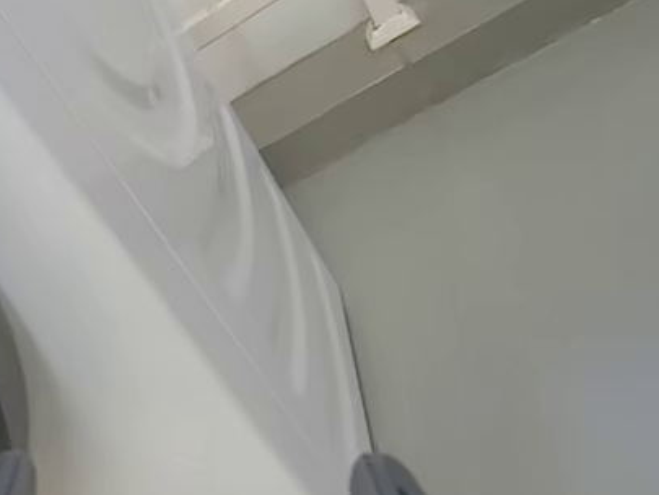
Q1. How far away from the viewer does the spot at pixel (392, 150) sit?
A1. 42.9 in.

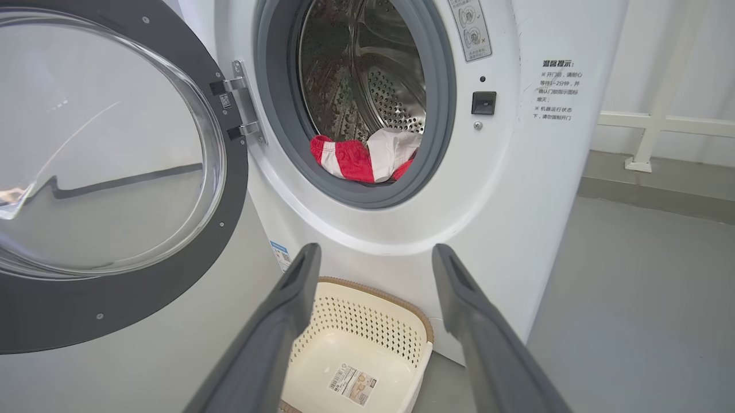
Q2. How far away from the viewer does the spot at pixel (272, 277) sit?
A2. 29.5 in.

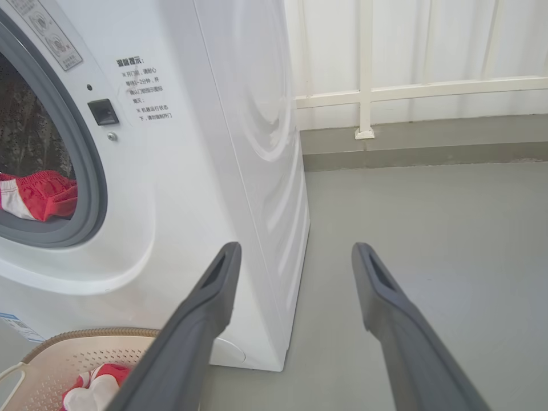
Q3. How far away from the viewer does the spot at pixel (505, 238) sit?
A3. 24.1 in.

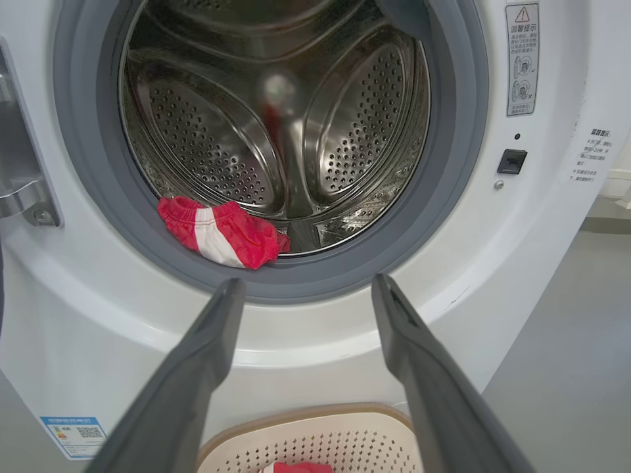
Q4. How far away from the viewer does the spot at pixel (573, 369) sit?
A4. 25.5 in.

